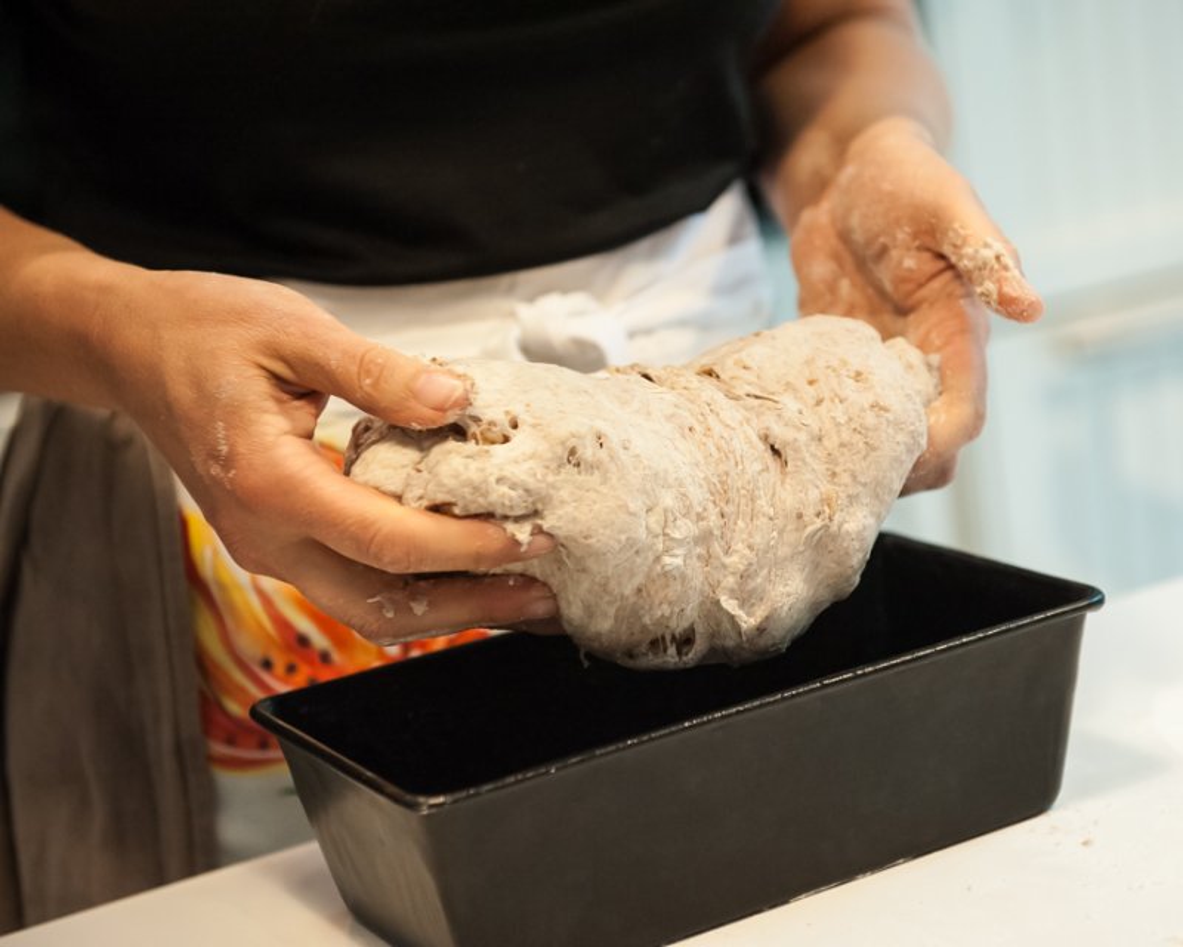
between the spot at <283, 33> and the bread dough near <679, 484> which is further from camera
the spot at <283, 33>
More than 600 mm between the camera and the spot at <846, 441>? Reply YES or NO.
YES
which of the spot at <286, 148> and the spot at <258, 552> does the camera see from farther away
the spot at <286, 148>
